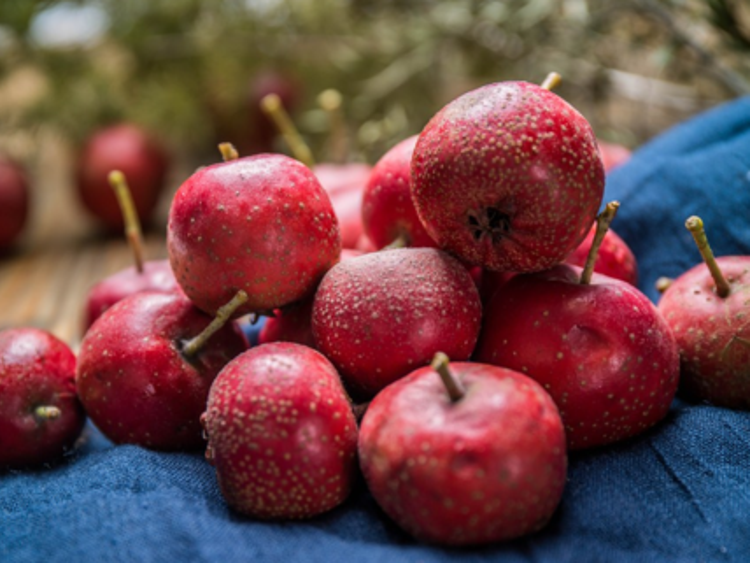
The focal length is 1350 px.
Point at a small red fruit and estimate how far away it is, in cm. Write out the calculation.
Position in the image: (586, 348)
Edge pixels: (505, 285), (666, 413)
Size in pixels = √((666 - 505)² + (413 - 285)²) = 206 px
Real size ≈ 2.5 cm
Depth = focal length × real size / size in pixels = 1350 × 2.5 / 206 = 16.4 cm
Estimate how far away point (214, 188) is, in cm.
16.9
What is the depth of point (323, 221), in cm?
17.2
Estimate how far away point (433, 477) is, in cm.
14.7
